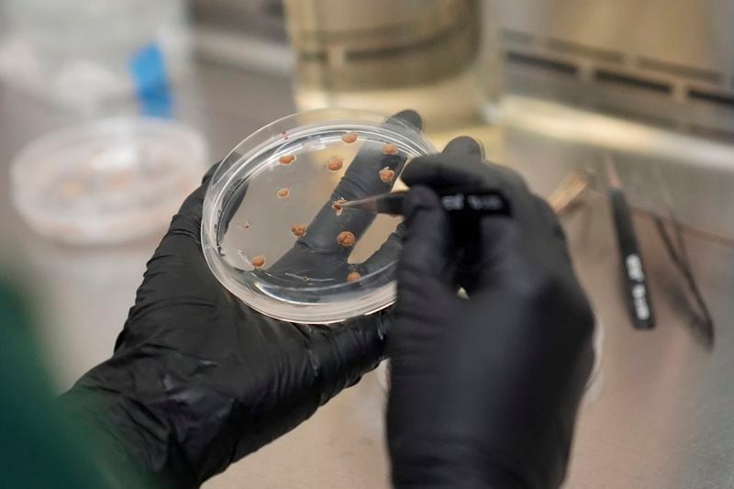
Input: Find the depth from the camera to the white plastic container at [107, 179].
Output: 64.3 cm
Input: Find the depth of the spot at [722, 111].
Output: 58.3 cm
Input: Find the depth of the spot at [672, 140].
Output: 59.4 cm
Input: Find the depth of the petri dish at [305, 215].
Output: 49.7 cm
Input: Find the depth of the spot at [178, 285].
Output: 46.2 cm
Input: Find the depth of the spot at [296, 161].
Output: 51.9 cm
